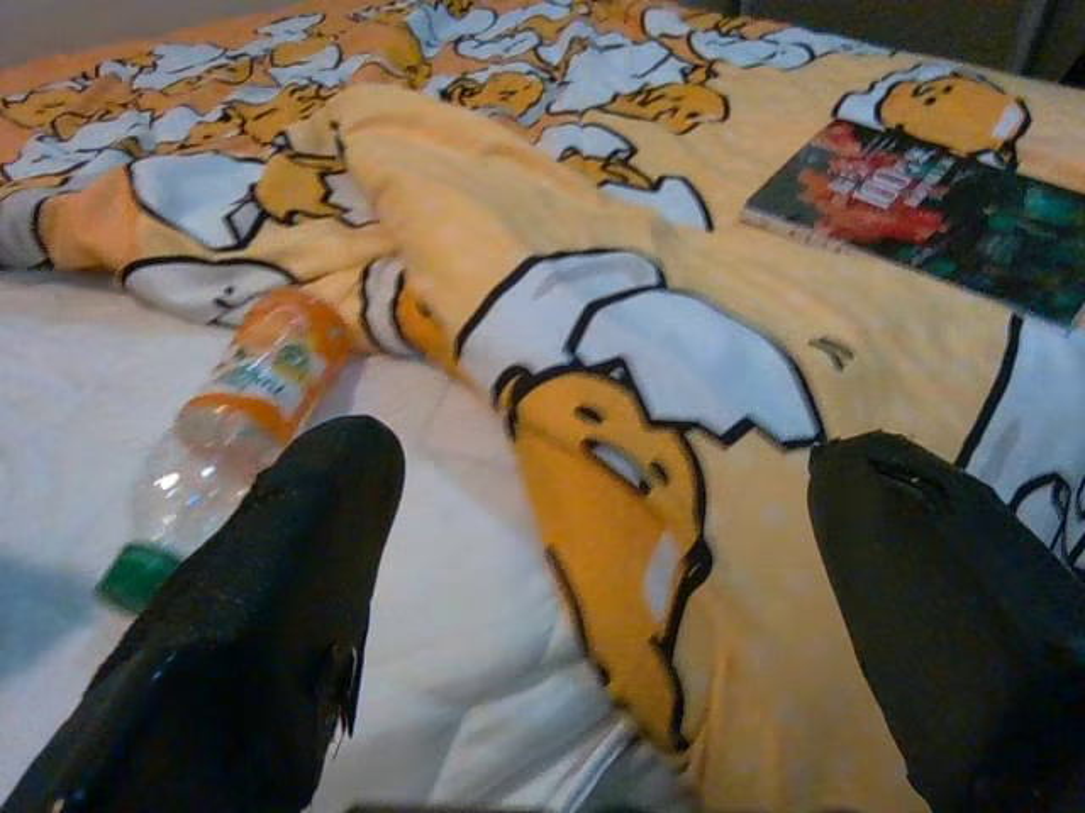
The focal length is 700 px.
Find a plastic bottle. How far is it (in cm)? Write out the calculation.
Location: (229, 432)
Opposite edges: (103, 598), (325, 305)
Size in pixels = √((325 − 103)² + (598 − 305)²) = 368 px
Physical size ≈ 17.4 cm
Depth = focal length × physical size ÷ size in pixels = 700 × 17.4 ÷ 368 = 33.1 cm
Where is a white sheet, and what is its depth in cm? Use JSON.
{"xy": [102, 409], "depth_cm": 41.3}
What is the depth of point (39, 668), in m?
0.290
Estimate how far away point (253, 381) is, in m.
0.334
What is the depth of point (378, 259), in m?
0.426
